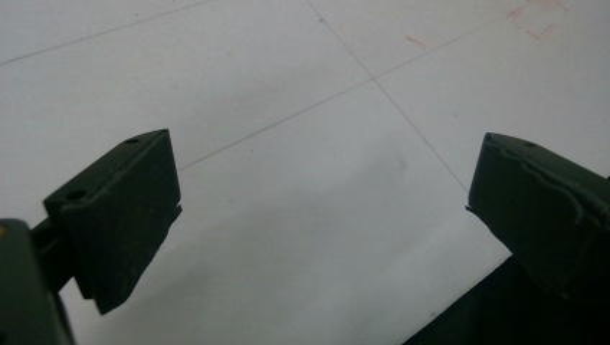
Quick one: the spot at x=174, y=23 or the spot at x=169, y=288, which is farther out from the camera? The spot at x=174, y=23.
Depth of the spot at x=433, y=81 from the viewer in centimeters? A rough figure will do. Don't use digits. Eighteen centimetres.
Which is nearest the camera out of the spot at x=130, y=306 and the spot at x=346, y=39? The spot at x=130, y=306.
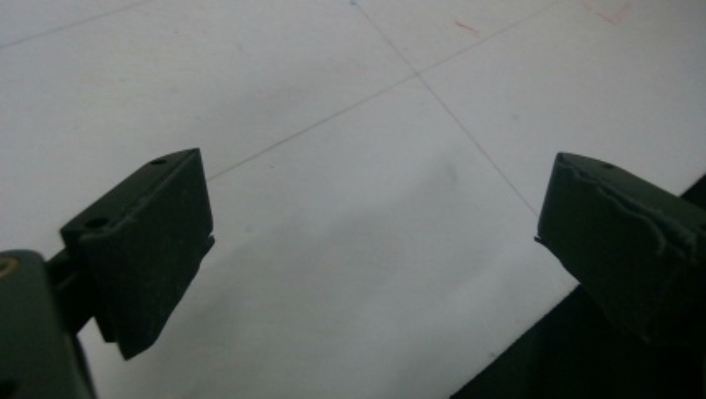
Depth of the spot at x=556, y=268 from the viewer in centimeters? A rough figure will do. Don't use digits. Fourteen centimetres.
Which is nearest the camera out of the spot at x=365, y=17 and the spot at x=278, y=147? The spot at x=278, y=147.
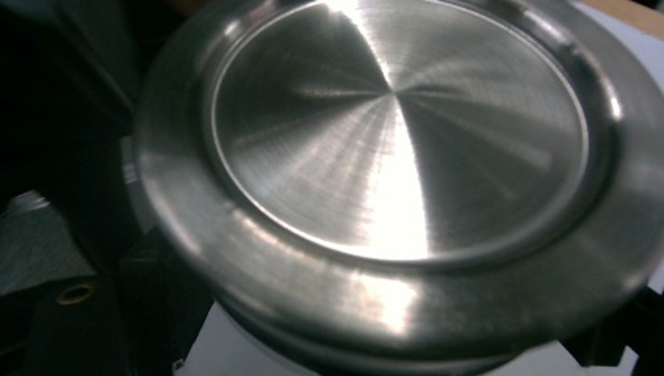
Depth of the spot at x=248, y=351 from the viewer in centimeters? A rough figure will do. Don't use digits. Nineteen centimetres.
